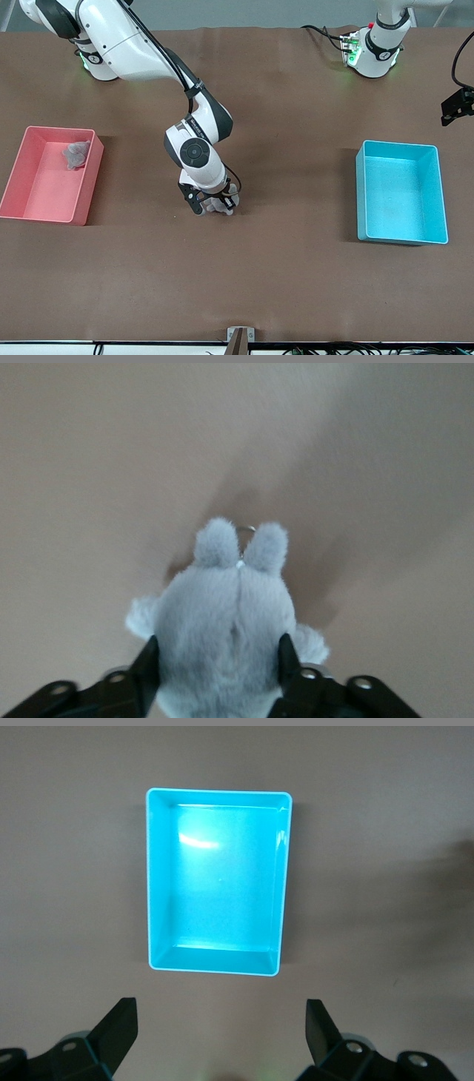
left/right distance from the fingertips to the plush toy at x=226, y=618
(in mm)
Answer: About 5 millimetres to the right.
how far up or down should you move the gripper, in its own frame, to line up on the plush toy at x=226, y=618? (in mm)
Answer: Nudge it 27 millimetres up.
